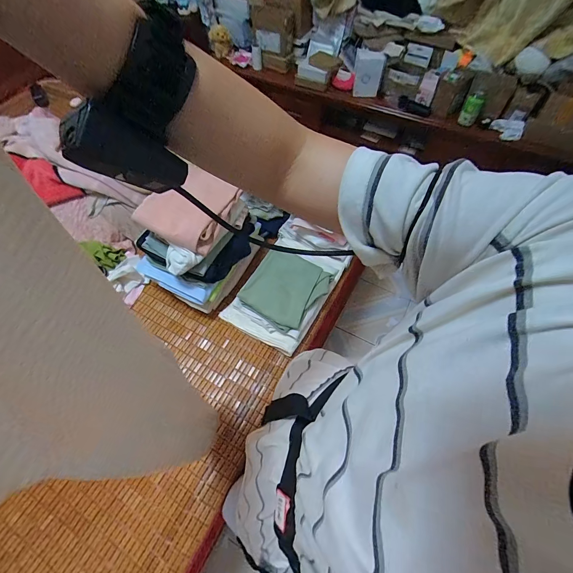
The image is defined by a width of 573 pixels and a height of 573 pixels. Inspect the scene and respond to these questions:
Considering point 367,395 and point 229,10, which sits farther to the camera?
point 229,10

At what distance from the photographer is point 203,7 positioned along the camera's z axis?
1.640m

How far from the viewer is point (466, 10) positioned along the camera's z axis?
1.247 meters

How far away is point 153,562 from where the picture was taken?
0.670 metres

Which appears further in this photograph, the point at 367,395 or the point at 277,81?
the point at 277,81

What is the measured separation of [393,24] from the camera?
1326mm

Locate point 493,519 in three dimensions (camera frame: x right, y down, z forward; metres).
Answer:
(0.096, 0.108, 0.144)

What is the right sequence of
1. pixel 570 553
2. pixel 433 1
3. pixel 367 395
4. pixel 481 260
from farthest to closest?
pixel 433 1, pixel 367 395, pixel 481 260, pixel 570 553

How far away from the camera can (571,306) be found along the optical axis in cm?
16.1

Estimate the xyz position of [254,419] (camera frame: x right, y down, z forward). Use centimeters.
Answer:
(-8.5, 34.9, 81.2)

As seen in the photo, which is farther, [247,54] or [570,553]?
[247,54]

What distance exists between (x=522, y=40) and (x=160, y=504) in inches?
73.82

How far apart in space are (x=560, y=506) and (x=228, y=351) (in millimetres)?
840

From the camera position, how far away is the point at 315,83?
5.073 ft

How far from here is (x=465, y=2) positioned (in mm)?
1215

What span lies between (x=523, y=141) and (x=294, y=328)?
49.70 inches

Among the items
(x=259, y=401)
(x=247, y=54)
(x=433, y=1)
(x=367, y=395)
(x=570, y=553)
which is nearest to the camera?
(x=570, y=553)

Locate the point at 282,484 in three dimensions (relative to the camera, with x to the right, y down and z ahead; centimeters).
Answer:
(-0.5, 24.6, 38.3)

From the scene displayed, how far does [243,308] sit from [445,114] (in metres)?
1.261

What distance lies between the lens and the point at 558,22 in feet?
3.736

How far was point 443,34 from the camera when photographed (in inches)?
51.90

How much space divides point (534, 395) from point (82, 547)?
0.954m

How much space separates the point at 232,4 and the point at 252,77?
0.348m
